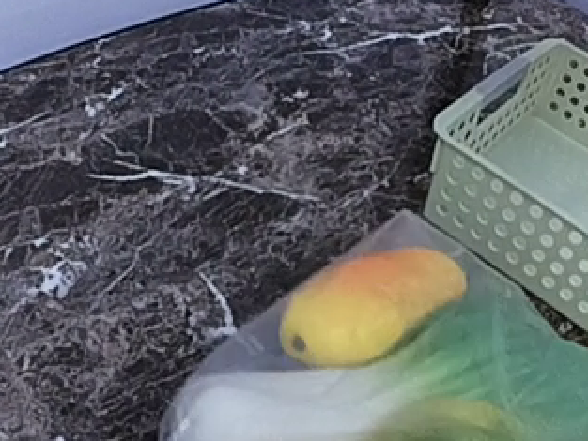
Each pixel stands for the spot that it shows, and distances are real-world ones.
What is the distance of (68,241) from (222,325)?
12.3cm

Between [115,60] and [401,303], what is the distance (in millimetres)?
376

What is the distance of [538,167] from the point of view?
19.96 inches

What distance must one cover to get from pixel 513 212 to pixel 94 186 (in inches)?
11.39

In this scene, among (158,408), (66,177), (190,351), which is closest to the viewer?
(158,408)

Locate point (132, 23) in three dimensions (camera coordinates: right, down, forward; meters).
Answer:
(-0.168, -0.202, 0.629)

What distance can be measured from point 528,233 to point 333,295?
0.509 feet

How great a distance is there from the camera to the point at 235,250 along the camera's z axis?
423 millimetres

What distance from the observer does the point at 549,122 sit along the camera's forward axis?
1.788 ft

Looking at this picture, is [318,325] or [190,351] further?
[190,351]

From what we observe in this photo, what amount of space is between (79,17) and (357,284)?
427 mm

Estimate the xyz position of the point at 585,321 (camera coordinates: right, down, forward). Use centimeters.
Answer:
(19.3, 6.7, 39.5)

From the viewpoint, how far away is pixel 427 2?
0.696 metres

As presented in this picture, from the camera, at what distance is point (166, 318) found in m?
0.383

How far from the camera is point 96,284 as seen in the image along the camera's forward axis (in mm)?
394

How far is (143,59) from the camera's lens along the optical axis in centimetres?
56.2

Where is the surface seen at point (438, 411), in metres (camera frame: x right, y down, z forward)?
(0.060, 0.081, 0.259)

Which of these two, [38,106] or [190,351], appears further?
[38,106]

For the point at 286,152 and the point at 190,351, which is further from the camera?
the point at 286,152

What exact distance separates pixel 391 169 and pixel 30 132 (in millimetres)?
287

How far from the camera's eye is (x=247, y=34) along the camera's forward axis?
0.604 m

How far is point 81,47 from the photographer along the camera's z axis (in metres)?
0.567

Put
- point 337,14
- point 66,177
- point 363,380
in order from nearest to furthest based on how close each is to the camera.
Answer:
point 363,380, point 66,177, point 337,14
